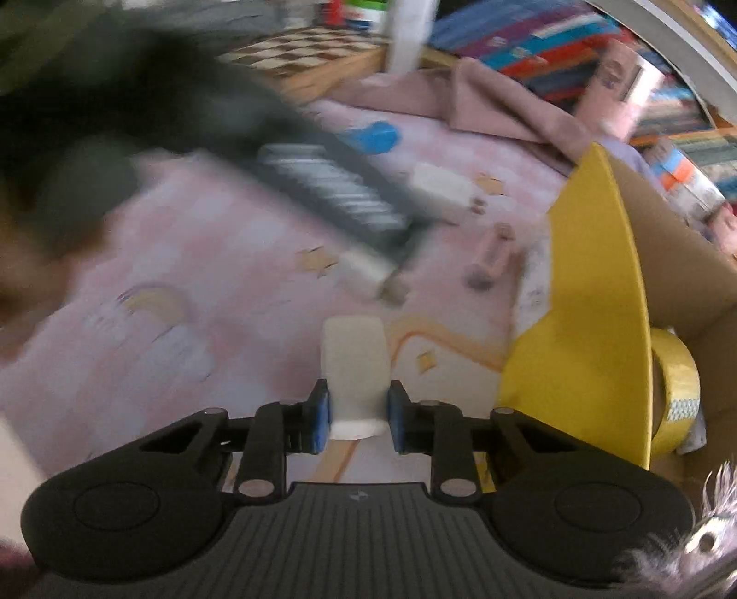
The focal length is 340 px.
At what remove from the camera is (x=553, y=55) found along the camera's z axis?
0.34 m

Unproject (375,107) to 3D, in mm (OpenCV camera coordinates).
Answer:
(23, -229, 348)

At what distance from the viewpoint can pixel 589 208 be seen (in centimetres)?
15.4

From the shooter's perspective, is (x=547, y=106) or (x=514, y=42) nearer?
(x=547, y=106)

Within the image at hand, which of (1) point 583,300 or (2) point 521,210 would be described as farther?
(2) point 521,210

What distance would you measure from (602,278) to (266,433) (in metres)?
0.15

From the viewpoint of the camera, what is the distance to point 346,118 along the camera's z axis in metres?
0.33

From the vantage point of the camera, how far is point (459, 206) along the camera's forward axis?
0.25 metres

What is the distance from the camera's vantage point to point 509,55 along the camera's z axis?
1.252ft

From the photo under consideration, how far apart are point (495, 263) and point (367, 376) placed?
0.15 meters

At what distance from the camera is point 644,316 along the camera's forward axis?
3.55 inches

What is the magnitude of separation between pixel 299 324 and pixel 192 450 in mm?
142

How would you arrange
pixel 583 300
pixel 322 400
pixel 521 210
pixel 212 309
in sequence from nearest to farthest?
pixel 322 400, pixel 583 300, pixel 212 309, pixel 521 210

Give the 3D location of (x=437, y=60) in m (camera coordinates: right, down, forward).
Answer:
(0.121, -0.364, 0.404)

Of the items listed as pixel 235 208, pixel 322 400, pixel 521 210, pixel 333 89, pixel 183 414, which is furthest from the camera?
pixel 333 89

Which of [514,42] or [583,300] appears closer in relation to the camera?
[583,300]

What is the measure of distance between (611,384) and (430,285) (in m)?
0.15

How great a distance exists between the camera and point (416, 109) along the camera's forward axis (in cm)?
35.4

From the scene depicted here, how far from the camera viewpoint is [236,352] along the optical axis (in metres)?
0.19

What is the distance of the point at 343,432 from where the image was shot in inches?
4.81

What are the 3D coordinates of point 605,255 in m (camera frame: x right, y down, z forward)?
(0.116, -0.024, 0.128)

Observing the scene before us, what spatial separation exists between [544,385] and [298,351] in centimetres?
13.4

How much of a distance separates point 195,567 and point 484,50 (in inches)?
23.88
